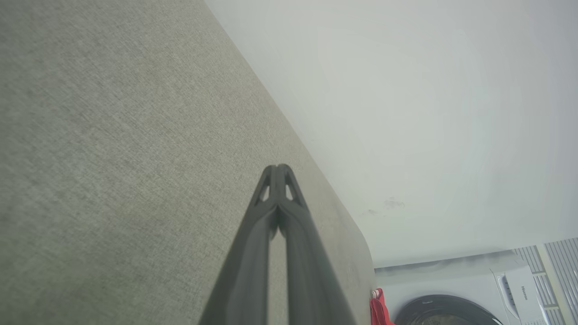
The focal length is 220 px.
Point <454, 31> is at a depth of 49.7 centimeters.
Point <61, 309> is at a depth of 10.8 centimeters.
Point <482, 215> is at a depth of 87.7 centimeters.
